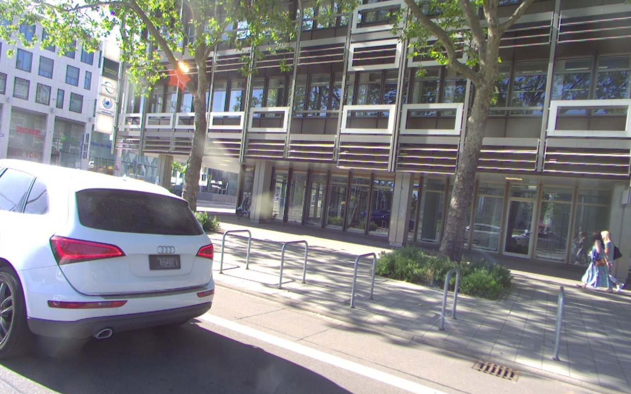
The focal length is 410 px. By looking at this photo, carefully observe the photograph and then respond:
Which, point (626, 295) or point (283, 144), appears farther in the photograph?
point (283, 144)

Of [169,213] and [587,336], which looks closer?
[169,213]

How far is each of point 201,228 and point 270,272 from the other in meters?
5.23

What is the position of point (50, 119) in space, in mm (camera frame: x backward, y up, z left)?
(-56119, 10185, 36168)

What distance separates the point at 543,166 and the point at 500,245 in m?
4.58

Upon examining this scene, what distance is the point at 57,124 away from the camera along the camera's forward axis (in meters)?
60.0

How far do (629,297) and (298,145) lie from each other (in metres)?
12.5

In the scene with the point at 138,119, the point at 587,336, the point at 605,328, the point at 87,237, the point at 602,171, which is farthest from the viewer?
the point at 138,119

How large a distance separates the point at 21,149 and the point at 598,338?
6811 centimetres

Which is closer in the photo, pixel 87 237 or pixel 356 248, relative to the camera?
pixel 87 237

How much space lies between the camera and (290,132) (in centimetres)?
1843

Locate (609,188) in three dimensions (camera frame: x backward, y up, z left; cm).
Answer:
(-1588, 31, -1132)

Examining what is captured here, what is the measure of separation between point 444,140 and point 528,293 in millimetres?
6622

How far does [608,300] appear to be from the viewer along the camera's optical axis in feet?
33.5

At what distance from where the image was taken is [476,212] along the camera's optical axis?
18259 mm

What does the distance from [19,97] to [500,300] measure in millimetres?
62857

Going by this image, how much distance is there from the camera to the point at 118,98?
24.6m

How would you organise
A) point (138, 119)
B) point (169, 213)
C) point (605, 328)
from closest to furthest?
point (169, 213), point (605, 328), point (138, 119)

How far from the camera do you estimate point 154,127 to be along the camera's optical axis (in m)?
22.9

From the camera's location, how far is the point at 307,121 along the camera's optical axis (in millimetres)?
19257

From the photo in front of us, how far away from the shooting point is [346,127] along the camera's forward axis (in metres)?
17.9

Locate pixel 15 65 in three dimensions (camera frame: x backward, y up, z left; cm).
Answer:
(-5234, 1601, 3815)

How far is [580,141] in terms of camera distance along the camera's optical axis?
12.9 meters
